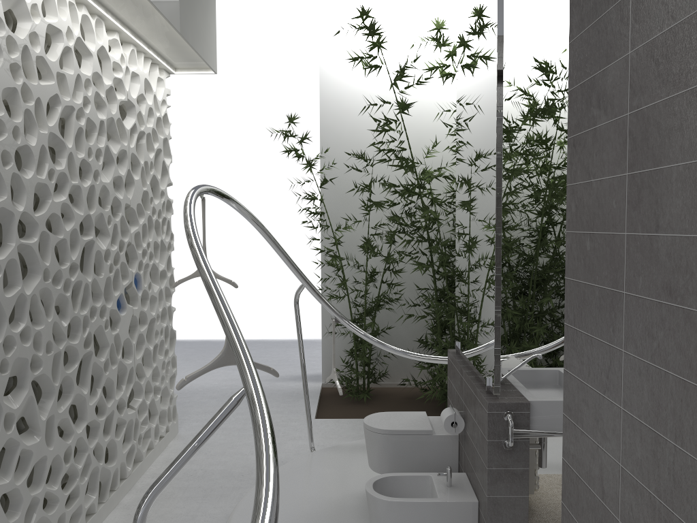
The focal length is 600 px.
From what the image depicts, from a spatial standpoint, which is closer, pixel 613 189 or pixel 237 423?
pixel 613 189

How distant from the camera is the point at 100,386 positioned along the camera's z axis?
3723 millimetres

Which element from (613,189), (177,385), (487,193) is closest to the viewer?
(613,189)

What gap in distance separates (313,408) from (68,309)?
126 inches

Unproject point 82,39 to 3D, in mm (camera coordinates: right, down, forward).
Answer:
(-1534, -1282, 3483)

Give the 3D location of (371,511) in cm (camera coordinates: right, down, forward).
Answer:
(12, 129, 310)

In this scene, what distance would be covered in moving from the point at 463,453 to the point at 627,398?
2.23 m

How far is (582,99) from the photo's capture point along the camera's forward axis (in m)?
1.62

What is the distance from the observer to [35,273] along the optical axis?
2998 millimetres

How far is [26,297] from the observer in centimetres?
288

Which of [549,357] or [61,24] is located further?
[549,357]

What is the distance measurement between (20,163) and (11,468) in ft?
4.76

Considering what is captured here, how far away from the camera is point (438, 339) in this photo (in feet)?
21.0

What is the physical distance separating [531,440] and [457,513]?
2.47ft

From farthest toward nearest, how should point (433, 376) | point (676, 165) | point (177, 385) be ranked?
point (433, 376), point (177, 385), point (676, 165)

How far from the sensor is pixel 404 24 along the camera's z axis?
673cm

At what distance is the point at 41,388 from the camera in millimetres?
3100

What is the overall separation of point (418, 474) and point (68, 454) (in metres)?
1.94

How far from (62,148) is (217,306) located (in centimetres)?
153

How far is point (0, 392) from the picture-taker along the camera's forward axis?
105 inches

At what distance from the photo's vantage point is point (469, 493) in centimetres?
309

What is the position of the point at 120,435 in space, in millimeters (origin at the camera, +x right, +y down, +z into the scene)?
(-1524, 1164, 4041)

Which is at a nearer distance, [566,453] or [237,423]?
[566,453]
